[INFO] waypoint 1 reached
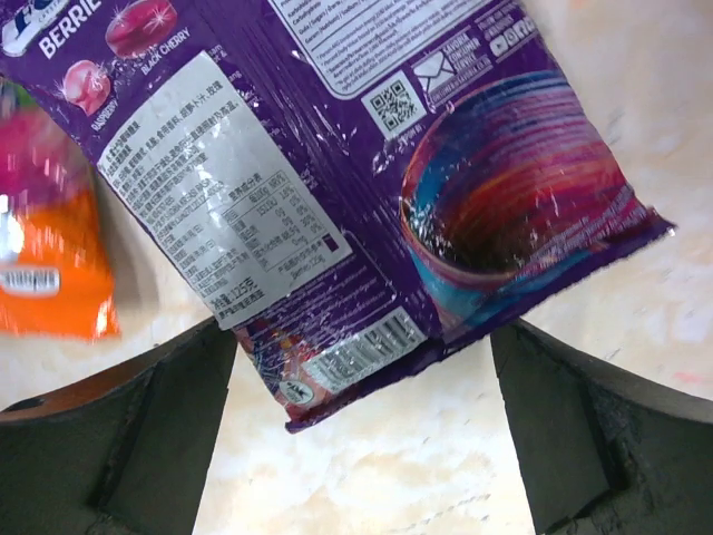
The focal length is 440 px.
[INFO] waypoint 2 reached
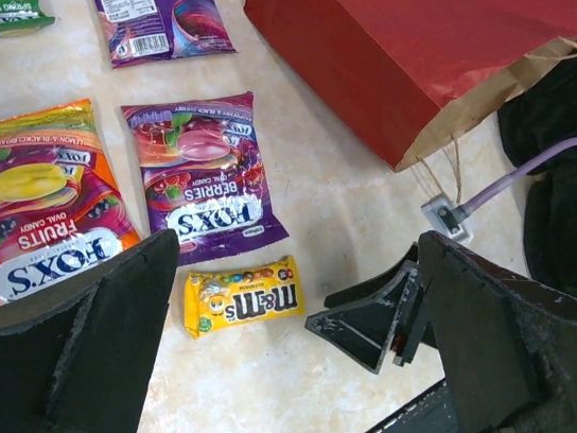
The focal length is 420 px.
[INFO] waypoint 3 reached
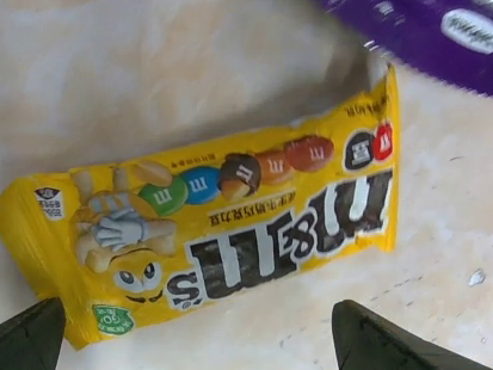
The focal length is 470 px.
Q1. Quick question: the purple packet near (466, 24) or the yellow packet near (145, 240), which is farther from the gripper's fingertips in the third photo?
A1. The purple packet.

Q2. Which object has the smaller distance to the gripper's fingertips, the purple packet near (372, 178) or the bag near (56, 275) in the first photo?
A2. The purple packet.

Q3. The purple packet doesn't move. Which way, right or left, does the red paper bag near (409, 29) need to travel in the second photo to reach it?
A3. Left.

